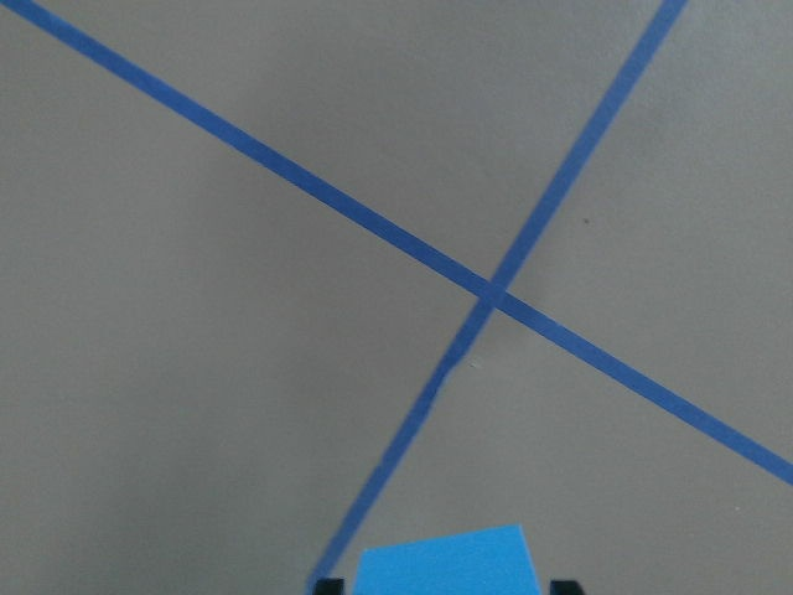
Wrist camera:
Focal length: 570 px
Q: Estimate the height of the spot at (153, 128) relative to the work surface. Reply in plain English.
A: It's 0.0 centimeters up.
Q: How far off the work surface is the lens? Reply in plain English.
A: It's 30.2 centimeters up.
